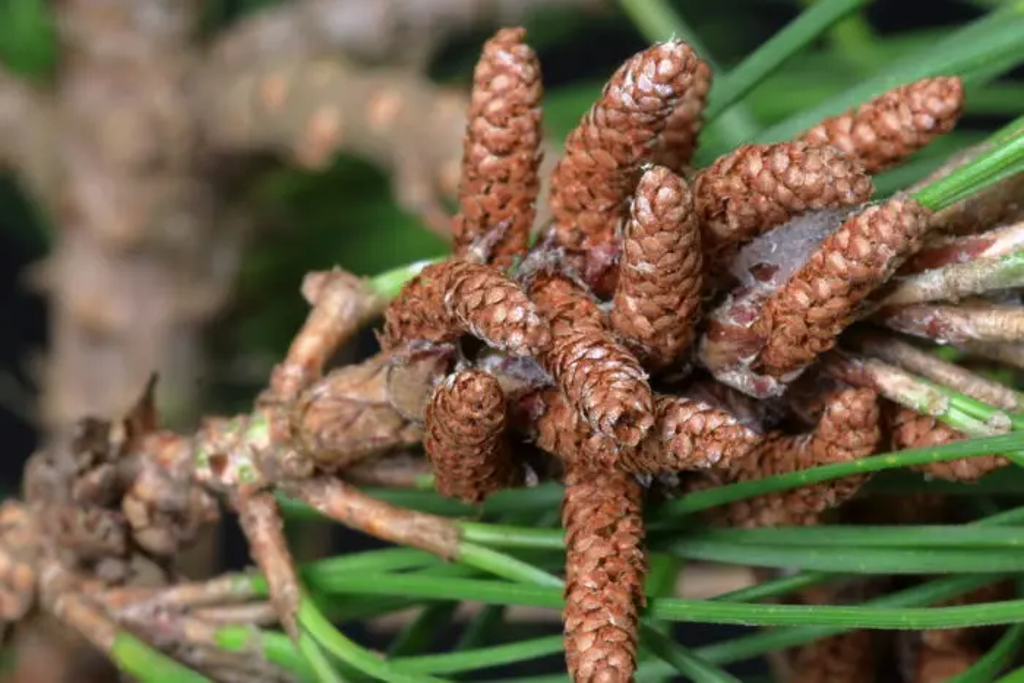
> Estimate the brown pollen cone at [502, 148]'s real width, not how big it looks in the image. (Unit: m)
0.005 meters
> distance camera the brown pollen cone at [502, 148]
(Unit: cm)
11.0 centimeters
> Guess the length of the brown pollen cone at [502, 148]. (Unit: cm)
1.4 centimeters
